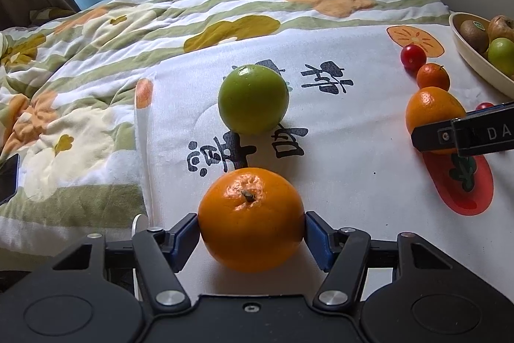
- If you read the image row by row starting at the bottom edge, which of the orange at column 251, row 212 or the green fruit at column 253, row 98 comes up first?
- The orange.
- To get the green fruit at column 253, row 98 sharp after focusing on the orange at column 251, row 212, would the focus have to move farther out?
- Yes.
- In a re-render with exponential distance fog, which would show weaker contrast, the green fruit at column 253, row 98 or the orange at column 251, row 212?
- The green fruit.
